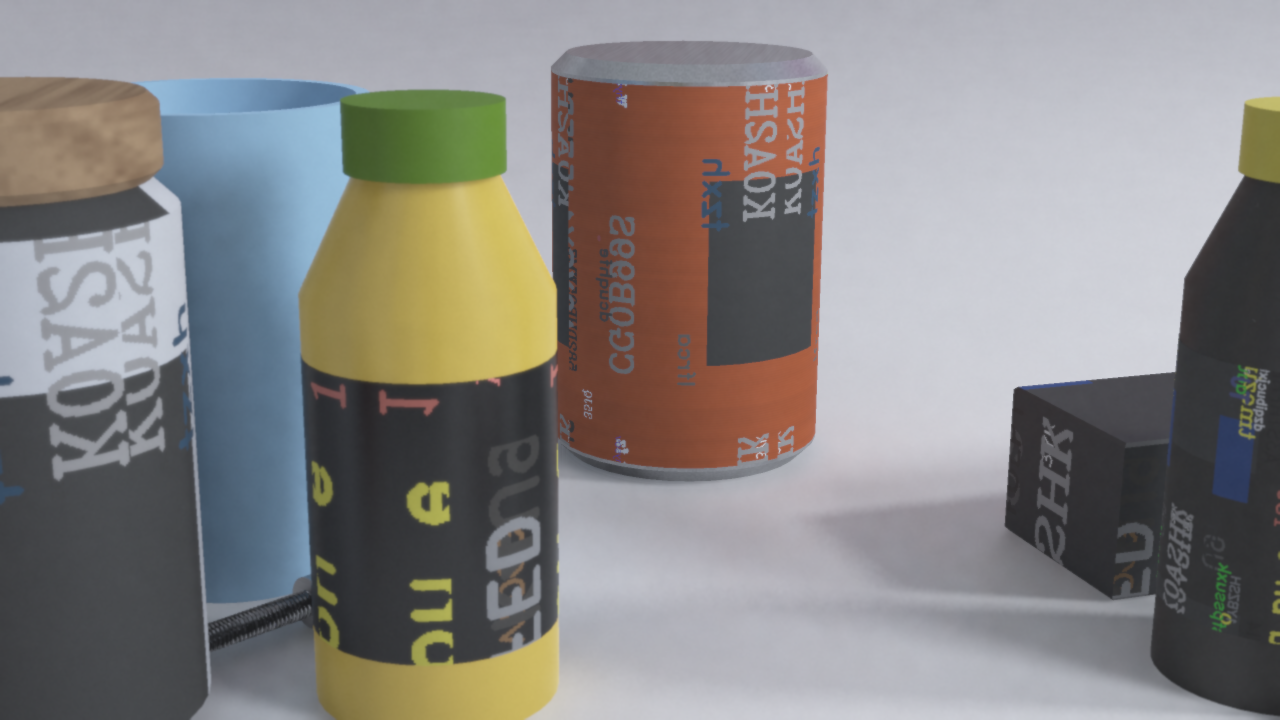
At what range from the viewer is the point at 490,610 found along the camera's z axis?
1.059 ft

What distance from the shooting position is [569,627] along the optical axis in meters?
0.375

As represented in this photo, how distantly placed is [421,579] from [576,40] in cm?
144.7

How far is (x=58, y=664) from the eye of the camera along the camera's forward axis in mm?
297

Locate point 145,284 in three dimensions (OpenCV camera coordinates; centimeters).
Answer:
(-8.3, -1.3, 29.5)

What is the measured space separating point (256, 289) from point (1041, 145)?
776 mm

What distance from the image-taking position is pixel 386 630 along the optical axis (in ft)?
1.054

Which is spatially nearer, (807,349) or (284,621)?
(284,621)

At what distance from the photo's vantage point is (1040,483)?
0.416 m

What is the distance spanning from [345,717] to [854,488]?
17.6 centimetres

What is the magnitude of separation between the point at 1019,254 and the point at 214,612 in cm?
46.1

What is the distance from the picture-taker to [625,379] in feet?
1.505

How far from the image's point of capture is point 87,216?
285 millimetres

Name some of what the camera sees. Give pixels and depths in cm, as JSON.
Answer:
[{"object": "can", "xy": [687, 254], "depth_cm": 44.6}]

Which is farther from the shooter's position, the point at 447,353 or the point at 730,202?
the point at 730,202

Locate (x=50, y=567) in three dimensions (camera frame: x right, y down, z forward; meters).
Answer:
(-0.098, 0.035, 0.292)

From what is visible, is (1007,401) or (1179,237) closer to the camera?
(1007,401)

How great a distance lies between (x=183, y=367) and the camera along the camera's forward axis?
0.310 meters
